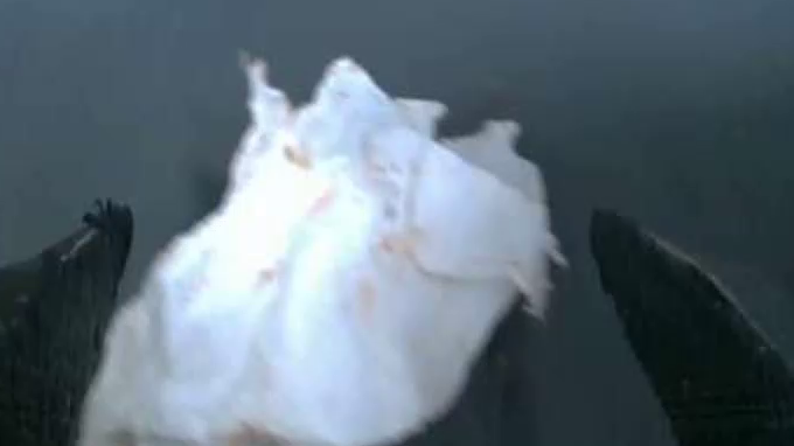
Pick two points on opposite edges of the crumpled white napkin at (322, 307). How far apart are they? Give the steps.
True span ≈ 6.7 cm
Edges: (179, 235), (467, 381)
Span in the image = √((467 - 179)² + (381 - 235)²) = 323 px
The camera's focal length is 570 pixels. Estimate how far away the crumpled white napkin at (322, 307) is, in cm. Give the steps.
Depth = focal length × true span / span in the image = 570 × 6.7 / 323 = 11.8 cm
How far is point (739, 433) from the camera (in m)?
0.080
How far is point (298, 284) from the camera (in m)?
0.111
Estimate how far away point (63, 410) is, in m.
0.094
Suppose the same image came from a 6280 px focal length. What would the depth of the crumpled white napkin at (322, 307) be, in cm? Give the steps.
Depth = focal length × true span / span in the image = 6280 × 6.7 / 323 = 130.3 cm
